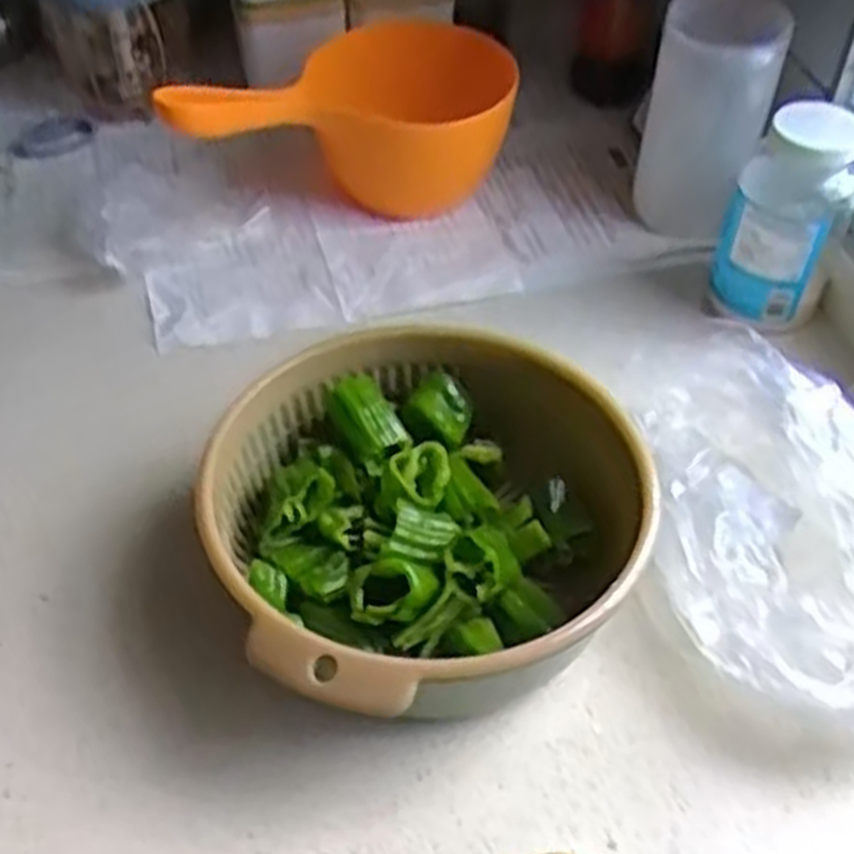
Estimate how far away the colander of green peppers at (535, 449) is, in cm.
57.6
